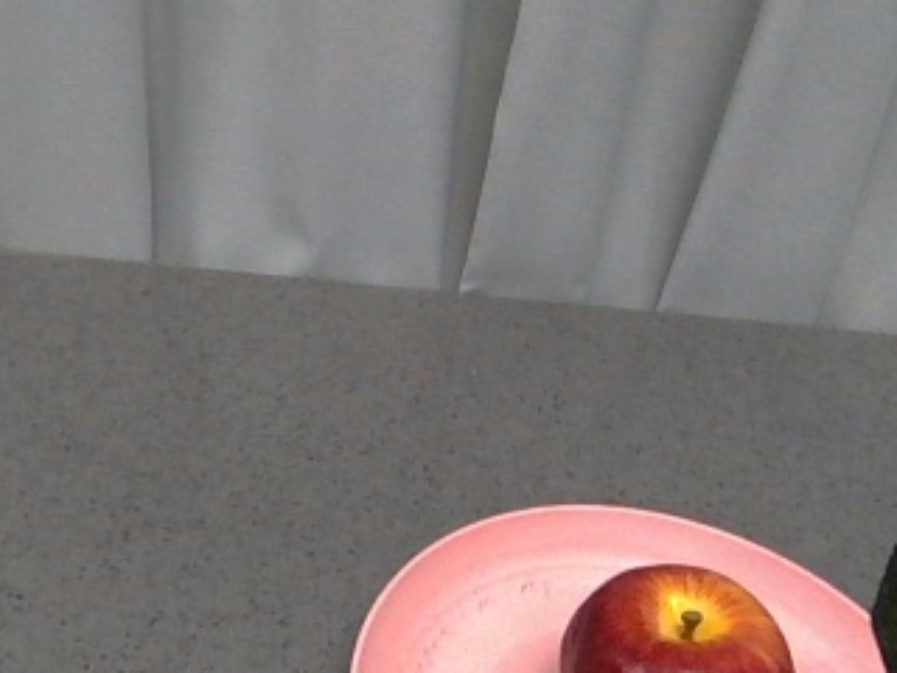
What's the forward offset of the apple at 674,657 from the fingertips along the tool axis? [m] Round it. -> ~0.19 m
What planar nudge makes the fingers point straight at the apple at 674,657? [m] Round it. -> 0.12 m right, 0.20 m down
